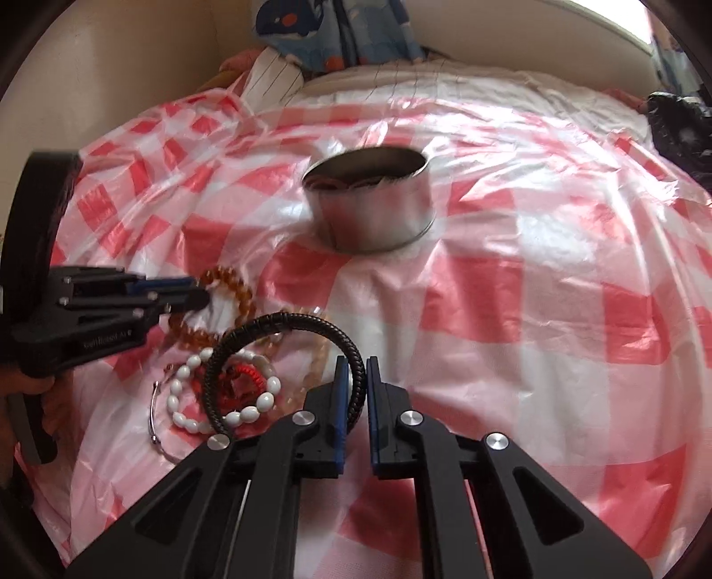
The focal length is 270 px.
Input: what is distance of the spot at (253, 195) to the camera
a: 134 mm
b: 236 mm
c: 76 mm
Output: b
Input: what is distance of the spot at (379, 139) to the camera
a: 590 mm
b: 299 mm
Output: b
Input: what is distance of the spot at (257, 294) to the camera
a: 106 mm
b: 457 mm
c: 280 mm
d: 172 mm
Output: d
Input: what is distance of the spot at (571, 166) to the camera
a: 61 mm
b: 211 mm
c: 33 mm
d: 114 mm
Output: b
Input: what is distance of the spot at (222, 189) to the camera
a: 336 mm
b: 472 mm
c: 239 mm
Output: c
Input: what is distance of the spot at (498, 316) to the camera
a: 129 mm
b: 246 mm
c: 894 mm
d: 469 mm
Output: a
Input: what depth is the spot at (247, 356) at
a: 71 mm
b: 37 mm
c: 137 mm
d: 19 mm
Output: c
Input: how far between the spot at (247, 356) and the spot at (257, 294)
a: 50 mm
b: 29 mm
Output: a
